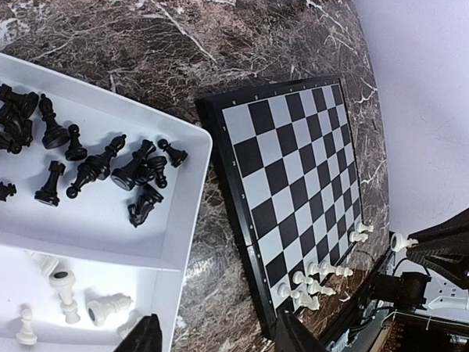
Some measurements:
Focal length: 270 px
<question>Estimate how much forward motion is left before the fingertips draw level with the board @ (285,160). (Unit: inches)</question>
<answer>8.1 inches.</answer>
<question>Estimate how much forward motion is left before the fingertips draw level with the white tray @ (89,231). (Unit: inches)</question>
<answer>3.3 inches.</answer>
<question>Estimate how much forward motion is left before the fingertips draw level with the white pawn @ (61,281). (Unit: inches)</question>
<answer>1.8 inches.</answer>
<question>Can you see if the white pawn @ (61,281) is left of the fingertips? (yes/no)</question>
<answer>Yes.</answer>
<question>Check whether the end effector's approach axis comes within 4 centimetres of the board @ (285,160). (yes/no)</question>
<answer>No.</answer>
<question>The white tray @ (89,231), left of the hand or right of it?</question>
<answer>Left.</answer>
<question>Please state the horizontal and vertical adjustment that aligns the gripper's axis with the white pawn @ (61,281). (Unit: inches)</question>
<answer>Left by 4.0 inches; down by 1.2 inches.</answer>
